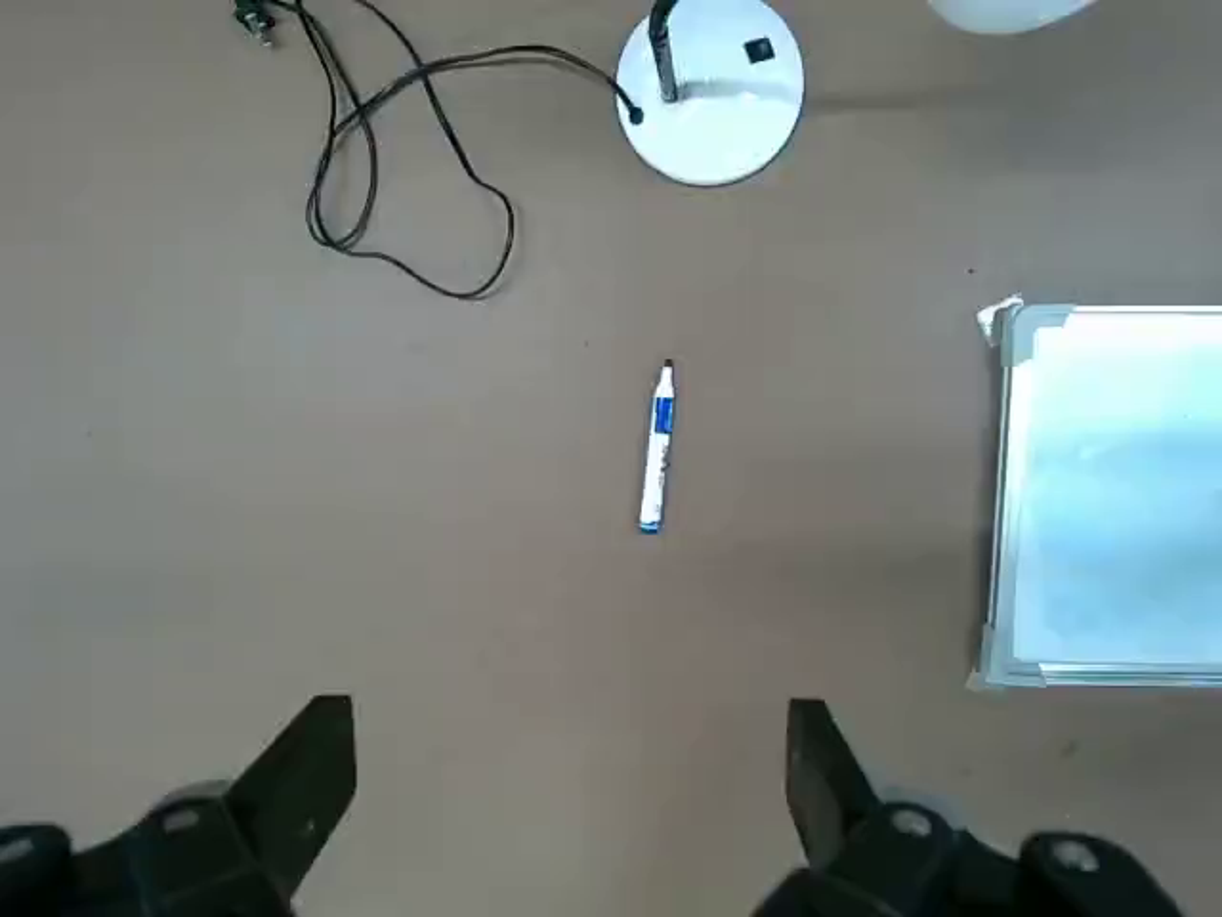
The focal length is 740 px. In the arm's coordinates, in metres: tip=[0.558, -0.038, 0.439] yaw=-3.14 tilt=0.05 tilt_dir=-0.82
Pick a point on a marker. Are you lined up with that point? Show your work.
Marker: at (663, 396)
Spot straight below the gripper: (631, 482)
Error right in the image ~ 0.025 m
Error up in the image ~ 0.068 m
Image right, in the arm's axes = (cos(yaw), sin(yaw)) = (cos(-3.14), sin(-3.14)) = (-1.000, -0.002)
Image up, in the arm's axes = (-sin(yaw), cos(yaw)) = (0.002, -1.000)
Move = error right * image right + error up * image up = 0.025 * (-1.000, -0.002) + 0.068 * (0.002, -1.000) = (-0.025, -0.068) m
Goal = tip + move = (0.558, -0.038) + (-0.025, -0.068) = (0.533, -0.106) m
Length of the move = sqrt((-0.025)**2 + (-0.068)**2) = 0.072 m
Lined up (within 0.02 m)? 0.072 >= 0.02, so no
